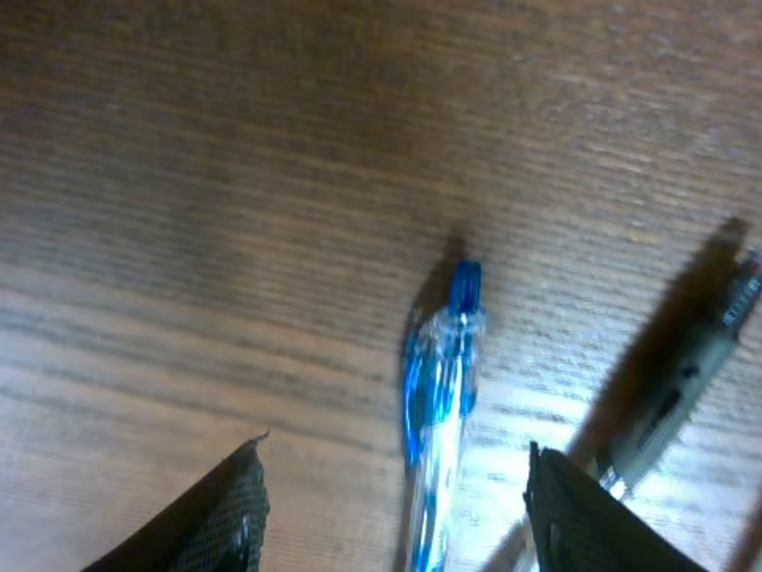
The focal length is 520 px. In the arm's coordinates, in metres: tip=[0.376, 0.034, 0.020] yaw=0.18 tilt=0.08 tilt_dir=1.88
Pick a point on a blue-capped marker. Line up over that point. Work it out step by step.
Blue-capped marker: at (442, 343)
Going straight down, the gripper lands at: (401, 393)
Offset right in the image ≈ 0.009 m
Offset up in the image ≈ 0.015 m
Image right, in the arm's axes = (cos(yaw), sin(yaw)) = (cos(0.18), sin(0.18)) = (0.984, 0.179)
Image up, in the arm's axes = (-sin(yaw), cos(yaw)) = (-0.179, 0.984)
Move = offset right * image right + offset up * image up = 0.009 * (0.984, 0.179) + 0.015 * (-0.179, 0.984) = (0.006, 0.016) m
Target = tip + move = (0.376, 0.034) + (0.006, 0.016) = (0.382, 0.050) m
Distance to move = sqrt(0.006^2 + 0.016^2) = 0.017 m
Lined up already (within 0.02 m)? 0.017 < 0.02, so yes
